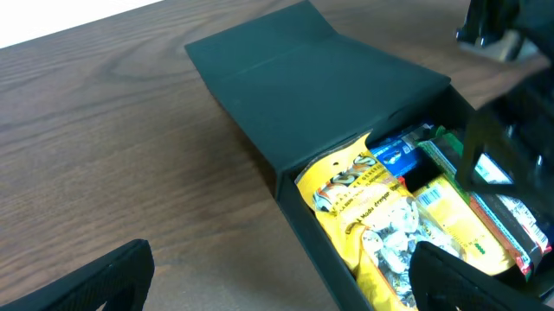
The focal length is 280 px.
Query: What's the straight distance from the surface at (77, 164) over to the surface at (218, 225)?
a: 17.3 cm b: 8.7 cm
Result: a: 17.3 cm
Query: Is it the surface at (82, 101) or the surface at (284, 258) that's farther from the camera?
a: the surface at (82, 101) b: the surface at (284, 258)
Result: a: the surface at (82, 101)
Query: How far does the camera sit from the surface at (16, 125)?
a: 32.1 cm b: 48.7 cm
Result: a: 32.1 cm
